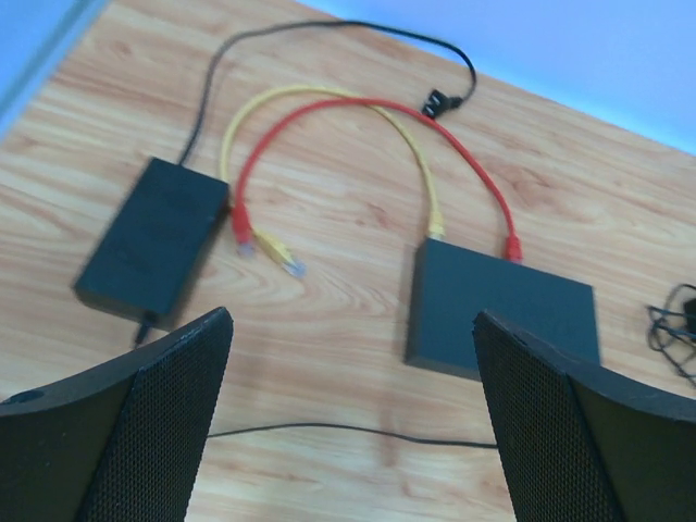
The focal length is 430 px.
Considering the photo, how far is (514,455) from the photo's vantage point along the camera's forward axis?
11.2cm

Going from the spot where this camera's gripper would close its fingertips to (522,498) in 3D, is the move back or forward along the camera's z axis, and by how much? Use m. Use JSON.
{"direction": "back", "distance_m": 0.042}

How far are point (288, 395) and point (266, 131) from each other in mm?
224

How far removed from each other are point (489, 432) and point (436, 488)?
0.059 meters

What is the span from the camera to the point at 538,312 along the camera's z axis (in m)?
0.336

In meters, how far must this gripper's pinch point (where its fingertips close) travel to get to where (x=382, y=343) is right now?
0.173

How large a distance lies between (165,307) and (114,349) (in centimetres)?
5.1

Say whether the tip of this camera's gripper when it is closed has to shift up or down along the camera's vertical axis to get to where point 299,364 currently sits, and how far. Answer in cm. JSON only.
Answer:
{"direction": "down", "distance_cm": 4.9}

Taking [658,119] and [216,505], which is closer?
[216,505]

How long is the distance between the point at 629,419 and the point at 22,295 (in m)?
0.321

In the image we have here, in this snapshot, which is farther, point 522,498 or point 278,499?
point 278,499

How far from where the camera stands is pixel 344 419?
286mm

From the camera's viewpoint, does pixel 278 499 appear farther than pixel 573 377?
Yes

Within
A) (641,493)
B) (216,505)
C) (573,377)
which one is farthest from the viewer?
(216,505)

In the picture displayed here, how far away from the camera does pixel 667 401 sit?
0.078 metres

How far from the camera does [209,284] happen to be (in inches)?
11.81

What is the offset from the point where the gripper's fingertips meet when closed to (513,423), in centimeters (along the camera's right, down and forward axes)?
(4.4, 2.2, -3.6)

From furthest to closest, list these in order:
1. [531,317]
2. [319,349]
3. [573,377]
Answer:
1. [531,317]
2. [319,349]
3. [573,377]

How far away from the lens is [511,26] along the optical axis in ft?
1.481

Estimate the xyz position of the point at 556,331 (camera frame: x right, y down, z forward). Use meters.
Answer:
(0.159, 0.053, 0.333)

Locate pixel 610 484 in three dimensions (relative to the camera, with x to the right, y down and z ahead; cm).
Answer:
(4.3, 3.7, 7.1)

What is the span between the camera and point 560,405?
8.8 centimetres

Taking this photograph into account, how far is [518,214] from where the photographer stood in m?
0.412

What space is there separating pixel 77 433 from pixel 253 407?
0.218 metres

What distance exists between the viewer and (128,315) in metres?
0.264

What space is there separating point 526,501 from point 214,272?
0.252 m

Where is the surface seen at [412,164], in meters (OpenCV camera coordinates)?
(0.054, -0.094, 0.402)
